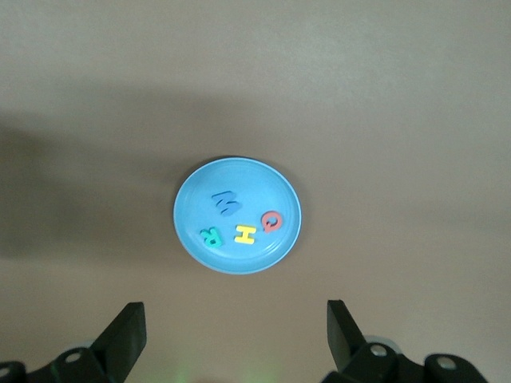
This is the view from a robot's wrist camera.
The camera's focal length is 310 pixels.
1. How wide does the blue plate measure?
~0.196 metres.
2. What depth does the camera see the blue plate at?
~0.494 metres.
